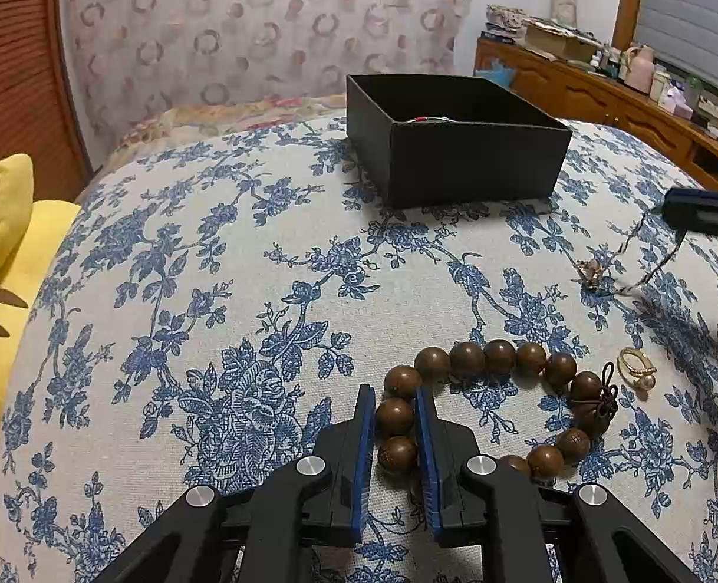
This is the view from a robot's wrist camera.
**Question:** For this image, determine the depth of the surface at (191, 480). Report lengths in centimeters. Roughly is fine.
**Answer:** Looks like 11 centimeters.

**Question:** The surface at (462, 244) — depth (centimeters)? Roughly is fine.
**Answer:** 20 centimeters, roughly.

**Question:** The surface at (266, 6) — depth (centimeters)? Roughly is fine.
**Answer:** The surface at (266, 6) sits about 144 centimeters away.

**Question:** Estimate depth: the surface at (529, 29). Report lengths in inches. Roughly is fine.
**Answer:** Maybe 55 inches.

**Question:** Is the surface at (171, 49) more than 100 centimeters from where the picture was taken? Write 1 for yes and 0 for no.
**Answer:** 1

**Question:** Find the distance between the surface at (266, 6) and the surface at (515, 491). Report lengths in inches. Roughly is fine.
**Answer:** Roughly 85 inches.

